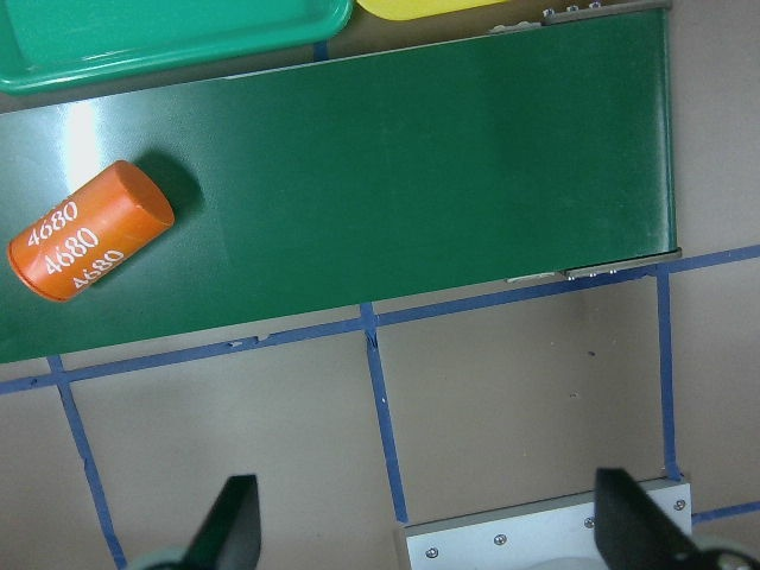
> The length of the orange cylinder at (120, 210) is what (cm)?
approx. 9.4 centimeters
> Let's figure out how wide the orange cylinder at (120, 210) is. Measure in cm.
approx. 4.7 centimeters
